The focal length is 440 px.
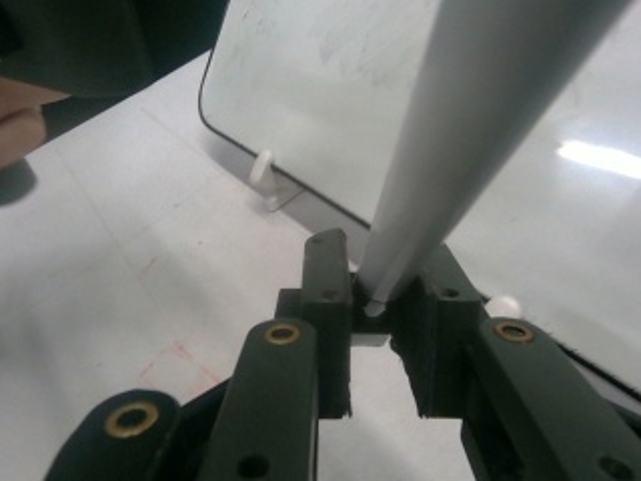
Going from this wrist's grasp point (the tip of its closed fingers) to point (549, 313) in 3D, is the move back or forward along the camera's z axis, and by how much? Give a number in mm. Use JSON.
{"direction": "forward", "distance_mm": 34}

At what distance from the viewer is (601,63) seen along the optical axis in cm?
14.3

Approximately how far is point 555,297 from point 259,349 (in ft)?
0.393

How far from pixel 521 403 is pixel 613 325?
0.104 meters

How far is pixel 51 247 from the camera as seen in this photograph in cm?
33.4

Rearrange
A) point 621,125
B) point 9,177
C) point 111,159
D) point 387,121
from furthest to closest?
point 111,159
point 387,121
point 9,177
point 621,125

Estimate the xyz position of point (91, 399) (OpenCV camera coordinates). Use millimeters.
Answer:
(-119, 83, 229)

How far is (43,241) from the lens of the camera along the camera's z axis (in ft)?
1.125

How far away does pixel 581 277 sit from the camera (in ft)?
0.461

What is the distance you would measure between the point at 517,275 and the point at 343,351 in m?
0.105

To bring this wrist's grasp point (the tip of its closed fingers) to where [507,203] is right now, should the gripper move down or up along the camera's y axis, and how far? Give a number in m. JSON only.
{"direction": "up", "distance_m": 0.020}

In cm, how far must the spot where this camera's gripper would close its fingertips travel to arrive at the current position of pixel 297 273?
13.5

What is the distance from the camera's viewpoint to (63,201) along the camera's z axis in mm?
377

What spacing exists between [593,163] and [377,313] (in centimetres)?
10.1

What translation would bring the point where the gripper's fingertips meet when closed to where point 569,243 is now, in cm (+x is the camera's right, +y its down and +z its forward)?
(7.2, -0.5, 3.2)

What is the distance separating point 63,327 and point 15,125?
16.4 centimetres

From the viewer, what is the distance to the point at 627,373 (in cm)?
12.9

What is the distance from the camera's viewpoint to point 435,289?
0.076m

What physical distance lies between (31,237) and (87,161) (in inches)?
3.79

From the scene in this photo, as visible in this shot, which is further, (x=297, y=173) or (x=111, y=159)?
(x=111, y=159)

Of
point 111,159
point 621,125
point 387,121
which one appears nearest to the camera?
point 621,125

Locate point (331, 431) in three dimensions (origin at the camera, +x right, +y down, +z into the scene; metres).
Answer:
(0.005, 0.079, 0.180)

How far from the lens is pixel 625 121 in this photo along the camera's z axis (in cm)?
13.6

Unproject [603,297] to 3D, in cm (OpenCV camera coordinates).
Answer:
(9.0, 1.8, 13.6)

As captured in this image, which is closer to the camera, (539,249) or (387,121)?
(539,249)

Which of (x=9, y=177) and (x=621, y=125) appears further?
(x=9, y=177)

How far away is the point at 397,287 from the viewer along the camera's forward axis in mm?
83
